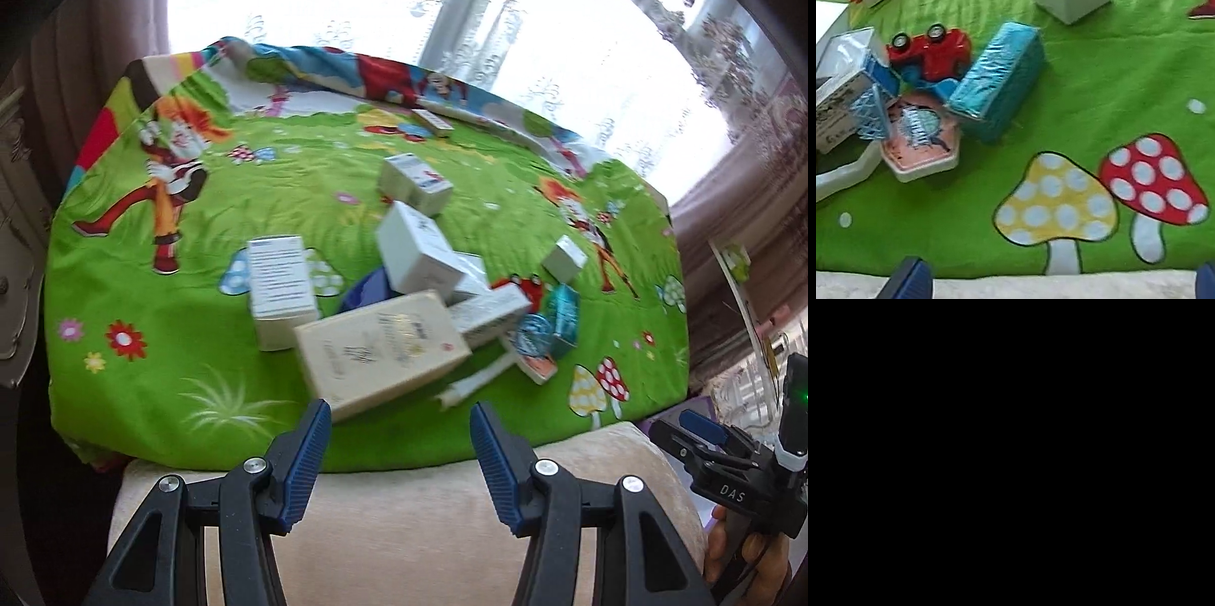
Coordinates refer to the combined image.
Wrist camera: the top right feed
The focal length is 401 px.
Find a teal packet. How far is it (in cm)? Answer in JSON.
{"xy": [998, 81], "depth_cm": 21.7}
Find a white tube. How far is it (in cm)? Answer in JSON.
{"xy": [832, 182], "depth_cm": 22.1}
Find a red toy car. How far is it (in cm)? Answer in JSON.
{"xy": [929, 52], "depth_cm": 23.5}
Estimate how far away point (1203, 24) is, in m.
0.26
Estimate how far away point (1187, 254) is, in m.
0.20
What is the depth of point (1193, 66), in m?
0.25
